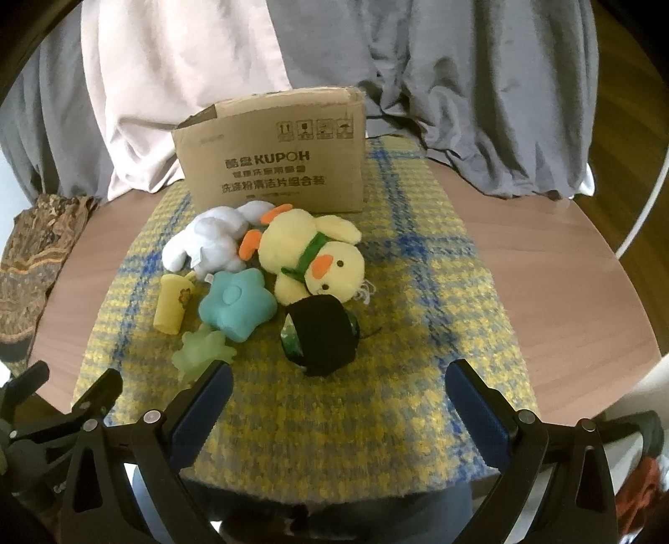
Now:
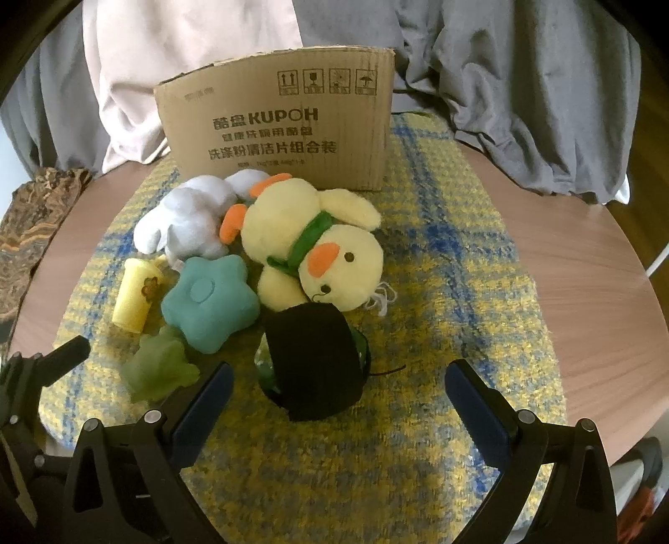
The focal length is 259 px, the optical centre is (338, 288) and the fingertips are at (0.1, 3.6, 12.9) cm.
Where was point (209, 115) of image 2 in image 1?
[221, 156]
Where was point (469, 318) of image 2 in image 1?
[434, 303]
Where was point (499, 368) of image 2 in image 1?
[461, 338]
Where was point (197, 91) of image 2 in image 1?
[210, 137]
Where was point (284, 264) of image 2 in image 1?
[293, 271]
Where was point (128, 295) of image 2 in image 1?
[167, 303]
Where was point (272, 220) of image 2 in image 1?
[282, 241]
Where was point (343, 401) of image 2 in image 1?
[343, 357]
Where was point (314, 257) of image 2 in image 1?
[315, 266]
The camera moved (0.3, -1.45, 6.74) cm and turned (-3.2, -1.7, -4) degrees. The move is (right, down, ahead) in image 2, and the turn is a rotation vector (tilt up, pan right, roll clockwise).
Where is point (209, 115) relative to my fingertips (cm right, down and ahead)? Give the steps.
Match in image 1: (221, 156)
Lens distortion: too large to triangulate
Depth ≈ 17.9 cm
Right of the camera ≈ -12.1 cm
Down from the camera ≈ -16.2 cm
Offset = (right, down, depth) − fingertips = (-12.1, -16.2, 17.9) − (0.1, 3.6, 12.9) = (-12.2, -19.8, 5.0) cm
Is that point where the fingertips would close? no
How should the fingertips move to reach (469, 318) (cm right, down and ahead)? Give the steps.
Match in image 1: (434, 303)
Lens distortion: too large to triangulate
Depth ≈ 17.7 cm
Right of the camera ≈ 9.9 cm
Down from the camera ≈ 2.3 cm
Offset = (right, down, depth) − fingertips = (9.9, 2.3, 17.7) − (0.1, 3.6, 12.9) = (9.8, -1.3, 4.8) cm
Is that point where the fingertips would close? no
